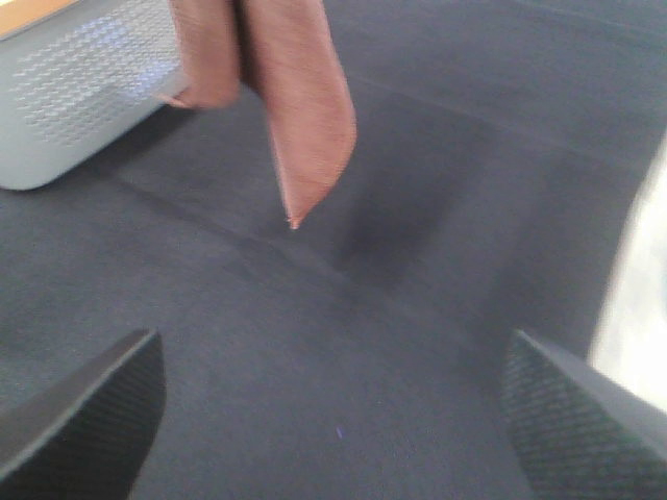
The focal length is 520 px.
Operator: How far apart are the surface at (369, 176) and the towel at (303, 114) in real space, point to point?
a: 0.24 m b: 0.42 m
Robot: a: 0.24 m
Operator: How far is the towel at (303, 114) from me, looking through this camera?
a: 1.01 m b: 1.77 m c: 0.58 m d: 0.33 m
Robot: d: 0.33 m
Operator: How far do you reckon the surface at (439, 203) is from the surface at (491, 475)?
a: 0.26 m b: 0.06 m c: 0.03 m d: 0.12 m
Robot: a: 0.26 m
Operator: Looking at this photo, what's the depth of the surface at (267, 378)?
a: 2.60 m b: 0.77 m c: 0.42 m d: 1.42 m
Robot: c: 0.42 m
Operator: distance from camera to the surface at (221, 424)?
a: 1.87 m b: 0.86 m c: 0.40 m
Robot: c: 0.40 m
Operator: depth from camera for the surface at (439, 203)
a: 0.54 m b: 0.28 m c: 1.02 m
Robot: a: 0.54 m
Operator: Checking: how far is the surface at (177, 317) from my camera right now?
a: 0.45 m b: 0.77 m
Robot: a: 0.45 m
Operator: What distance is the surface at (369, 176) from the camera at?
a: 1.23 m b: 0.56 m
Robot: b: 0.56 m
